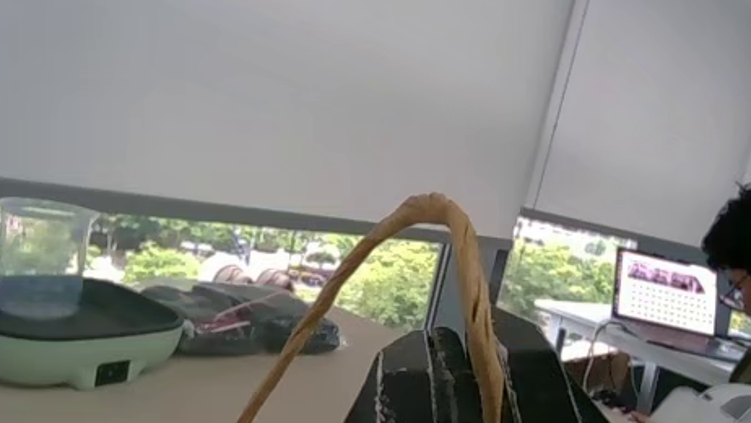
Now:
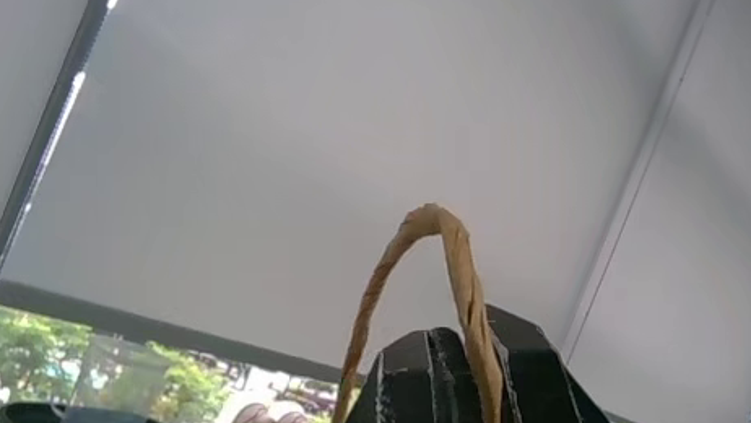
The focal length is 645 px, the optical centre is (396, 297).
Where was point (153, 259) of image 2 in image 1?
[72, 122]
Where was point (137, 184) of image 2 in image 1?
[30, 40]
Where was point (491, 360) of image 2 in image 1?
on the gripper
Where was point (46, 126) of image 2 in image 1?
out of view
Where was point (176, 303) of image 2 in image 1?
[110, 167]
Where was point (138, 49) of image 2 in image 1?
out of view
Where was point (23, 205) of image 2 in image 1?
out of view
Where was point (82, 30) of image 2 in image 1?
out of view
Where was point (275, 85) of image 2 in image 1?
out of view
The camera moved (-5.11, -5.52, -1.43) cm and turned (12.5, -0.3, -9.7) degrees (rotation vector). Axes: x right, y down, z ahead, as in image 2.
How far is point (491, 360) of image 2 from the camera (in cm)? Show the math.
Match in image 1: it moves with the camera, so can't triangulate
Estimated depth: about 7.1 cm
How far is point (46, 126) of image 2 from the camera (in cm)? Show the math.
Match in image 1: out of view, so can't triangulate
Estimated depth: about 68.1 cm
